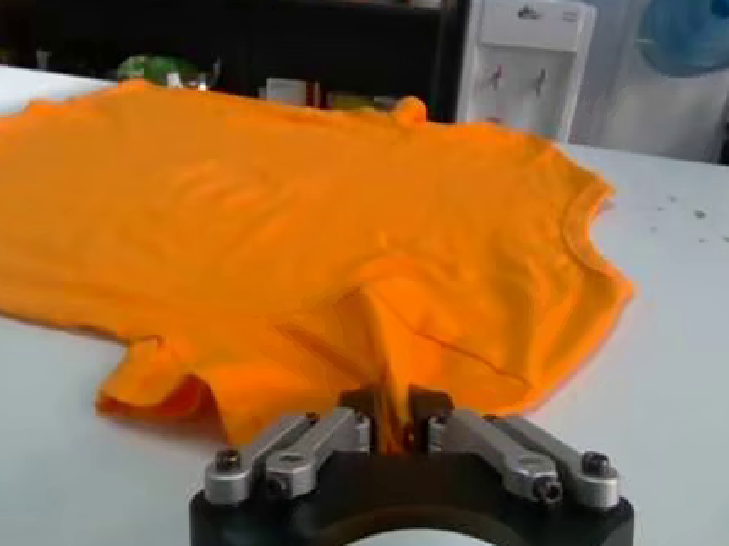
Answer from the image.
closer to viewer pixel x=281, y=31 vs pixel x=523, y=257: pixel x=523, y=257
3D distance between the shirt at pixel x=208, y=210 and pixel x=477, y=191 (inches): 7.7
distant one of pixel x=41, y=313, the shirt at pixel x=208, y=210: shirt at pixel x=208, y=210
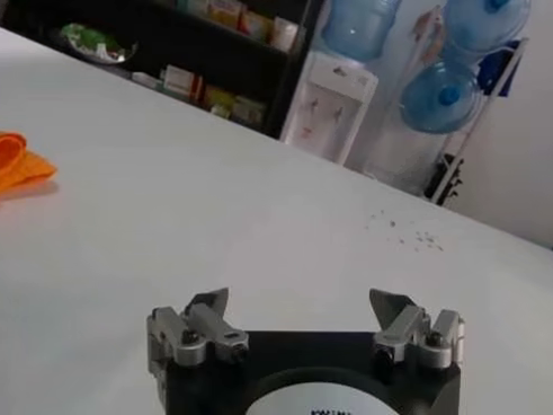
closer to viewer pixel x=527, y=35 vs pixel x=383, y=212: pixel x=383, y=212
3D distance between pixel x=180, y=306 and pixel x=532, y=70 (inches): 76.7
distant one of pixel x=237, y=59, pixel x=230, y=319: pixel x=237, y=59
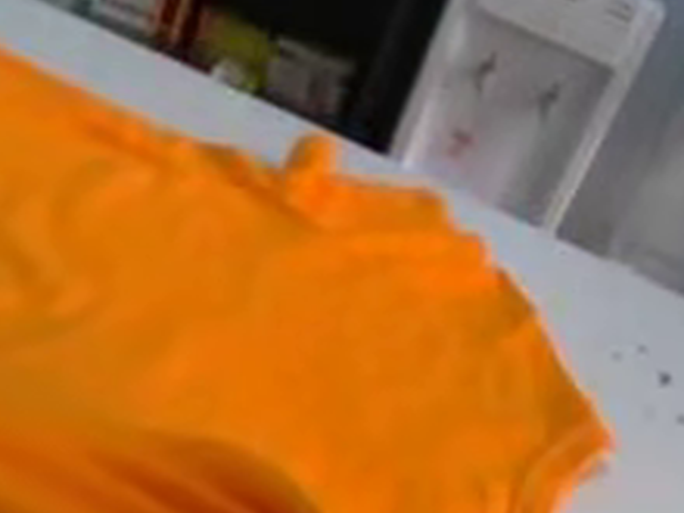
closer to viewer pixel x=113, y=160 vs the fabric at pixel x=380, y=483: fabric at pixel x=380, y=483
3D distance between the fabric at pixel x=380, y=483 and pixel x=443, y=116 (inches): 52.2
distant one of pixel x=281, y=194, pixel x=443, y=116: pixel x=443, y=116
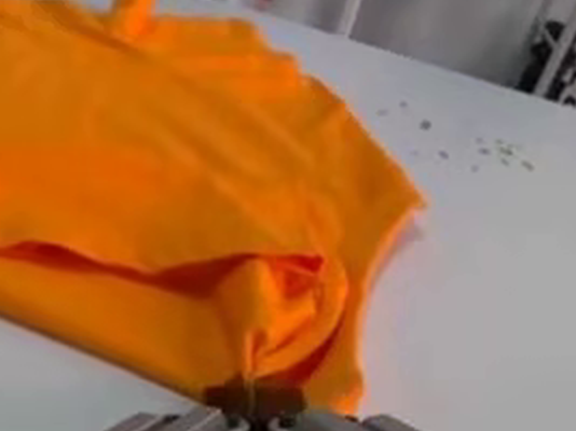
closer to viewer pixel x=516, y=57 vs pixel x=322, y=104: pixel x=322, y=104
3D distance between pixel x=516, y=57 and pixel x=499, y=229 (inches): 65.8
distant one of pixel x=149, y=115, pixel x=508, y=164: pixel x=508, y=164
